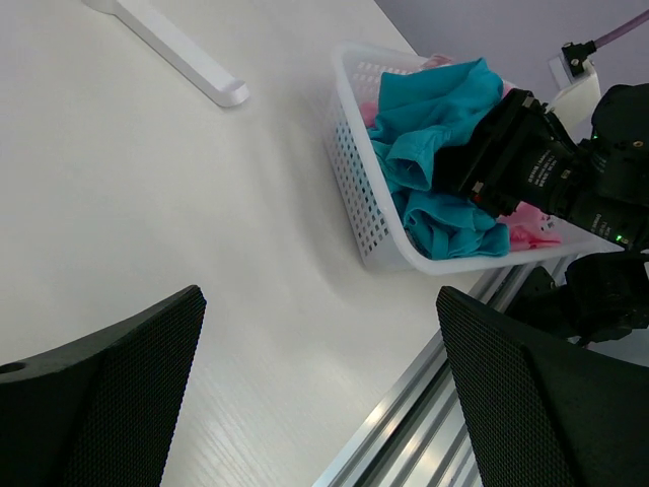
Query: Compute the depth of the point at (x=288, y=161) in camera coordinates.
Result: 44.4 centimeters from the camera.
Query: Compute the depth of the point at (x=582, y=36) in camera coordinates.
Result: 59.4 centimeters from the camera.
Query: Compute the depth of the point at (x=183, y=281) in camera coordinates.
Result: 33.4 centimeters from the camera.
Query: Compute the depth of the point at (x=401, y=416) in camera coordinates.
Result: 38.1 centimeters from the camera.
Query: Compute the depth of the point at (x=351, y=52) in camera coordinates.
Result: 40.8 centimeters from the camera.
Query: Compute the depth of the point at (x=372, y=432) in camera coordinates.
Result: 36.0 centimeters from the camera.
